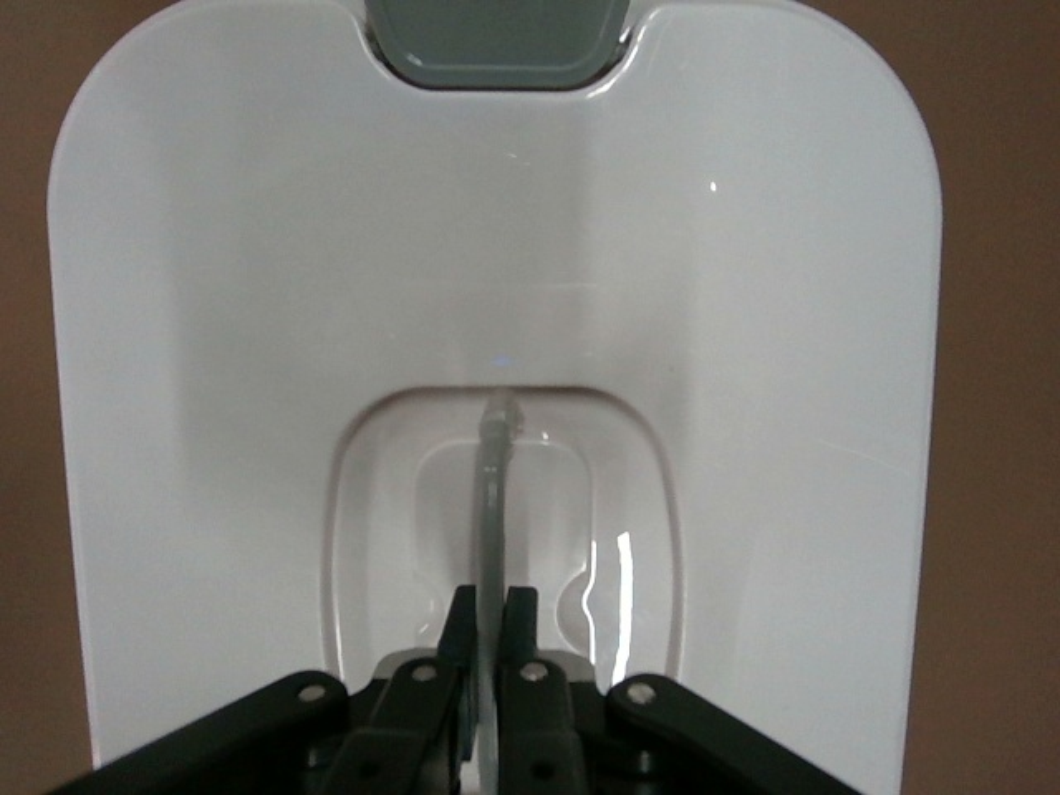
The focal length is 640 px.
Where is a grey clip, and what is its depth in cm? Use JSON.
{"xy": [494, 40], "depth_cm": 15.4}
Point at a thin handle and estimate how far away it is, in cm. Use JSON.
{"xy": [492, 481], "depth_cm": 16.7}
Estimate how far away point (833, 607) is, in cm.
17.6
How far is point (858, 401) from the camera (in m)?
0.169
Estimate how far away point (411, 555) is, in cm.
17.7
